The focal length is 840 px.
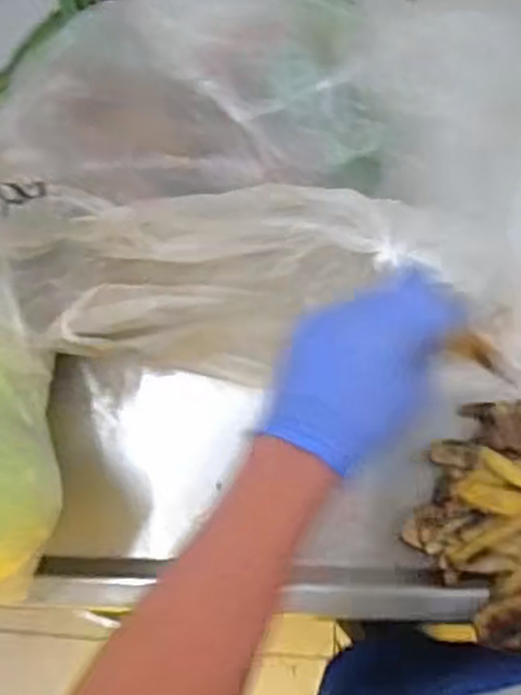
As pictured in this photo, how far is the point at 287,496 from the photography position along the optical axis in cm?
44.8

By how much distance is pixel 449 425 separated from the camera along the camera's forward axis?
2.267 ft

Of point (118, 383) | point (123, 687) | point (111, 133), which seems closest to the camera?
point (123, 687)

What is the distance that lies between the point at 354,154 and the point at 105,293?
206 mm

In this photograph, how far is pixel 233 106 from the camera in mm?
618

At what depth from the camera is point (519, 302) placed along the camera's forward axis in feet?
2.20

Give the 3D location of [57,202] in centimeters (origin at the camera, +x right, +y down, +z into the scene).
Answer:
(-13.7, -9.8, 58.4)

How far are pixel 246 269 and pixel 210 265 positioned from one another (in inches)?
1.07

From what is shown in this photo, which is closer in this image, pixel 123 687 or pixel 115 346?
pixel 123 687

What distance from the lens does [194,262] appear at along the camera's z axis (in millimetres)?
606

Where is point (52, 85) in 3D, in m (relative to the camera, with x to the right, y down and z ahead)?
(-0.140, -0.177, 0.585)

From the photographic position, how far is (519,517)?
62.1 cm

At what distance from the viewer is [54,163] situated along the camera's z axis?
603 millimetres

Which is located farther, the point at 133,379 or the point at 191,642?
the point at 133,379

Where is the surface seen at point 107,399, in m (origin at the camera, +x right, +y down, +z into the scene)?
(-0.129, 0.045, 0.725)

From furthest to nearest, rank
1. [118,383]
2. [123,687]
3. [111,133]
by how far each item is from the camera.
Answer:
1. [118,383]
2. [111,133]
3. [123,687]

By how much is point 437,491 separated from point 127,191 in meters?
0.33

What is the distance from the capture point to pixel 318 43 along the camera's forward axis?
0.62 meters

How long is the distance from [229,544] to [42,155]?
0.32 m

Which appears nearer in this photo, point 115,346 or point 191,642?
point 191,642

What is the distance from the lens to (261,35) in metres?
0.61

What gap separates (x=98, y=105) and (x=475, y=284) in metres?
0.29

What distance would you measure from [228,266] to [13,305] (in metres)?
0.16
